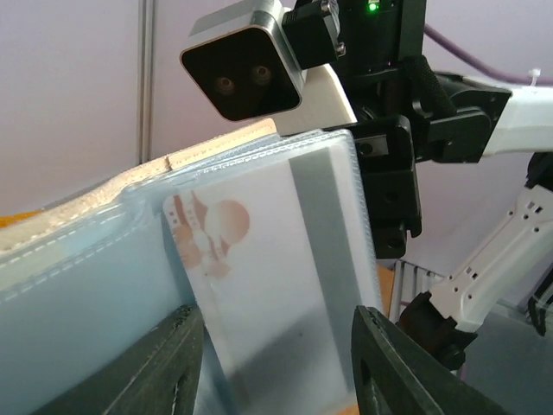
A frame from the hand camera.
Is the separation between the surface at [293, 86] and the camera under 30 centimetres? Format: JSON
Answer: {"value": true}
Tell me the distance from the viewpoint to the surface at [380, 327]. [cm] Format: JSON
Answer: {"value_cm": 7.9}
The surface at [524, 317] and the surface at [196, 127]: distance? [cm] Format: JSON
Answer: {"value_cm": 85.3}
